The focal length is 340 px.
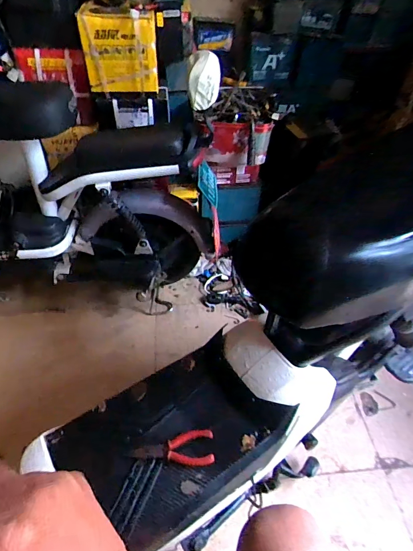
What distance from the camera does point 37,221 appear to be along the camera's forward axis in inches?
41.96

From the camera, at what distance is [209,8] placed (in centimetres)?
127.1

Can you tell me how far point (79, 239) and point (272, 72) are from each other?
0.963m

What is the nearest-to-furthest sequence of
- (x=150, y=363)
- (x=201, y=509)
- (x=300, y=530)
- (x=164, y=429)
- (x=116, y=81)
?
(x=300, y=530)
(x=201, y=509)
(x=164, y=429)
(x=116, y=81)
(x=150, y=363)

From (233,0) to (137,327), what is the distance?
48.49 inches

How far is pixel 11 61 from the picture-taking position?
95.1 cm

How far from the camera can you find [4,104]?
1002 mm

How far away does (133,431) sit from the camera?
610 millimetres

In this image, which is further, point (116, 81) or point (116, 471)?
point (116, 81)

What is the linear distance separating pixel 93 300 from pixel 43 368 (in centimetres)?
27.2

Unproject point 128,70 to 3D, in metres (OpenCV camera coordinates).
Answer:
(-0.217, -0.568, 0.945)

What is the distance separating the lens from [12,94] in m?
0.990

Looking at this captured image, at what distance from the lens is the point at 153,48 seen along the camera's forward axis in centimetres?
91.4

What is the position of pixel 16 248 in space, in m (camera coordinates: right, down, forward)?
(-0.564, -0.079, 1.015)

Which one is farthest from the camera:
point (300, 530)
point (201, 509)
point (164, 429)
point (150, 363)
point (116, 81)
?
point (150, 363)

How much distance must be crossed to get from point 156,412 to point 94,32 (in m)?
0.931

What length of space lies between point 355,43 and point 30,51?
109.1cm

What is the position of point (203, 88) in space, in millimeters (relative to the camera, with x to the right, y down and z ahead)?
(-6, -412, 753)

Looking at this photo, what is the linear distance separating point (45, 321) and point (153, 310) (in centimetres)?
37.9

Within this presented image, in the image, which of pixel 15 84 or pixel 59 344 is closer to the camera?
pixel 15 84

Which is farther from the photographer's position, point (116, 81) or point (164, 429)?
point (116, 81)

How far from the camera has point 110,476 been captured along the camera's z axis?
0.559m

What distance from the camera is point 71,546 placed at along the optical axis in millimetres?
161
